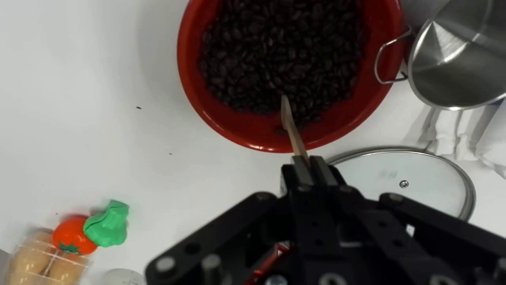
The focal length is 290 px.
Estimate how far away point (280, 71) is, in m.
0.26
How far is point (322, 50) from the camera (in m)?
0.26
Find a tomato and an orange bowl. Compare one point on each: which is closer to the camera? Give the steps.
Tomato: at (71, 232), depth ≈ 39.8 cm
Orange bowl: at (233, 132), depth ≈ 26.6 cm
Comparison: 26.6 < 39.8
Closer: orange bowl
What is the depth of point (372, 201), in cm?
12.7
